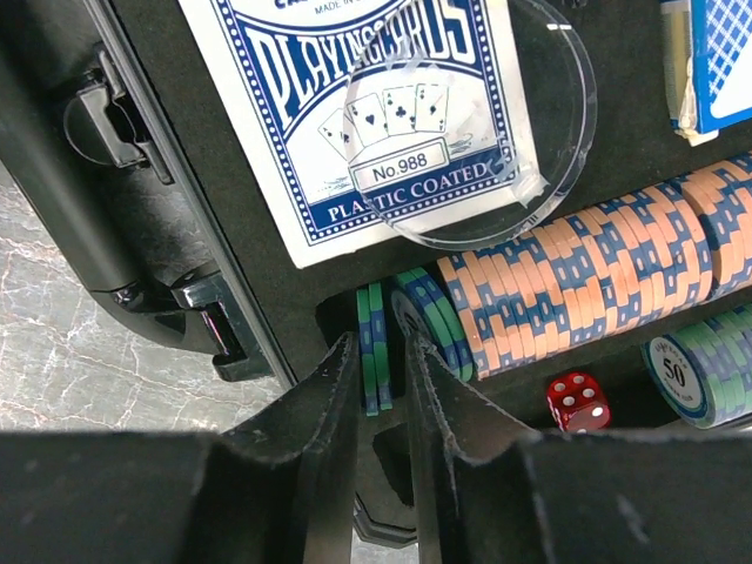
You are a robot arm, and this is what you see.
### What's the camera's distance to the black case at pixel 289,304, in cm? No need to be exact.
Roughly 14 centimetres.

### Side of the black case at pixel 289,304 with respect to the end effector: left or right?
Left.

